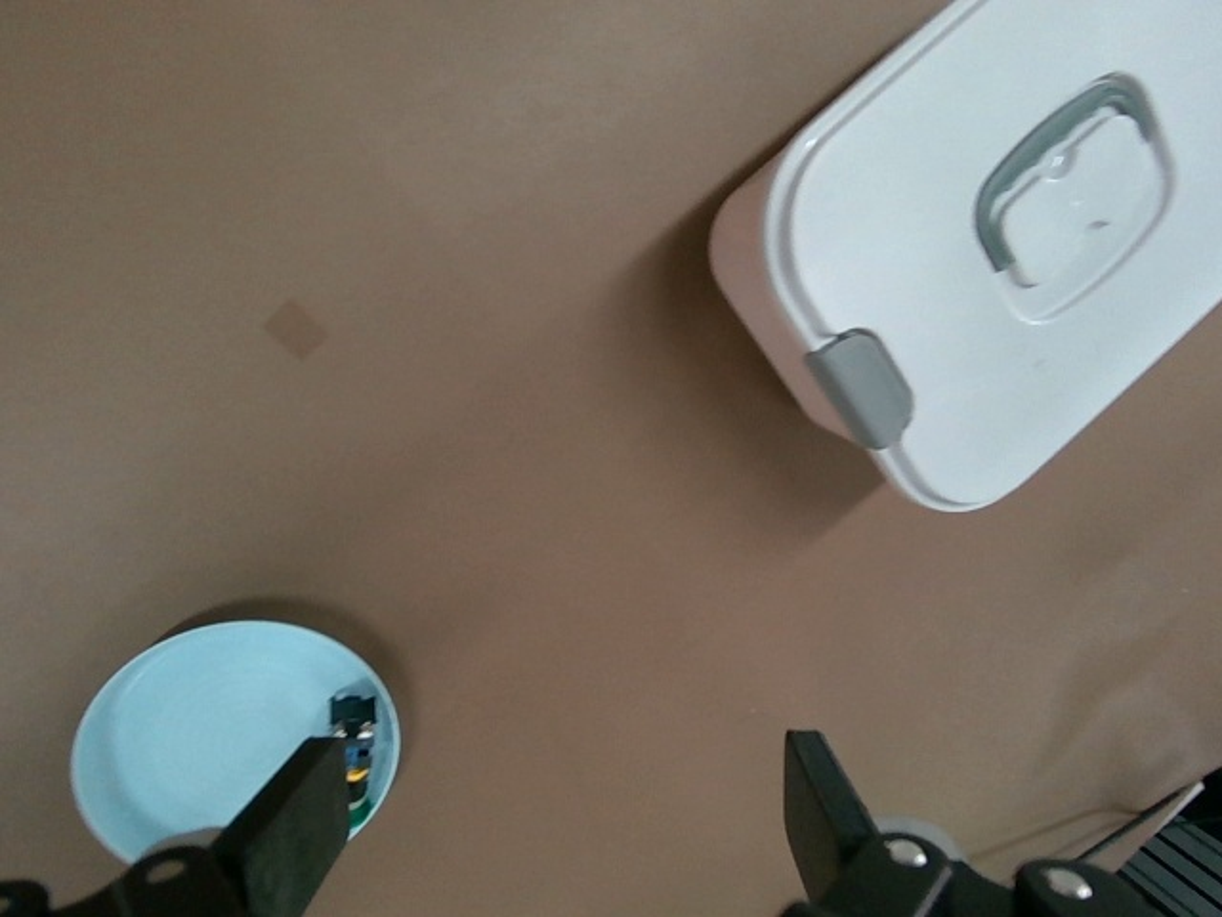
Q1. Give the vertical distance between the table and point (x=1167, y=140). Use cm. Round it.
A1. 15 centimeters.

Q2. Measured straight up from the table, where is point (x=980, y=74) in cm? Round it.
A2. 16 centimeters.

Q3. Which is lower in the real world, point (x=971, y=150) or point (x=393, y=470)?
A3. Point (x=393, y=470).

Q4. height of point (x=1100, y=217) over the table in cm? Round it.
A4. 15 centimeters.

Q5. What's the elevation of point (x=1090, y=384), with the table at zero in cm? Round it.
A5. 15 centimeters.

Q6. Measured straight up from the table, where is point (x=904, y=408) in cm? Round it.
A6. 16 centimeters.

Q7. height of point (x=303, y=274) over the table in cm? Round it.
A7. 0 centimeters.

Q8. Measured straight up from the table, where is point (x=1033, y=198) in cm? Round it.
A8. 16 centimeters.

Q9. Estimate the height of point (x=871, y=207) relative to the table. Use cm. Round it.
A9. 16 centimeters.

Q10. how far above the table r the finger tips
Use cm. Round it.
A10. 34 centimeters.

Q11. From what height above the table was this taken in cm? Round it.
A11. 48 centimeters.

